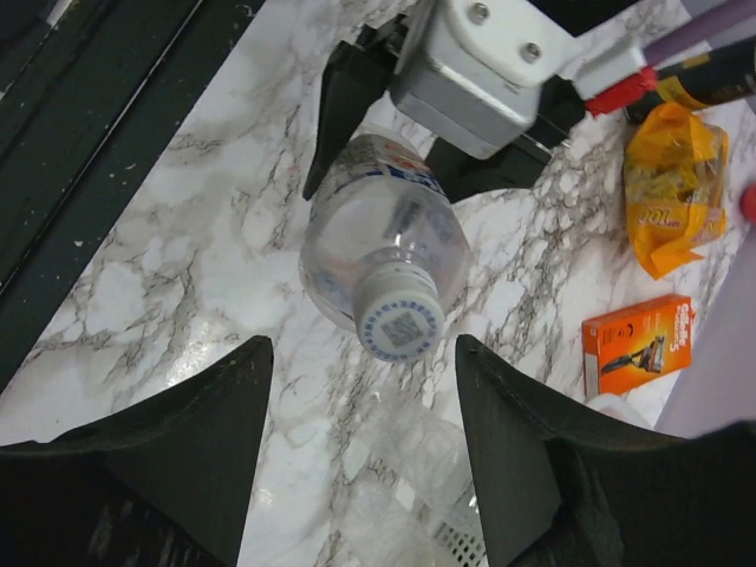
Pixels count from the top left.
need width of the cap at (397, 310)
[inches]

1.1 inches

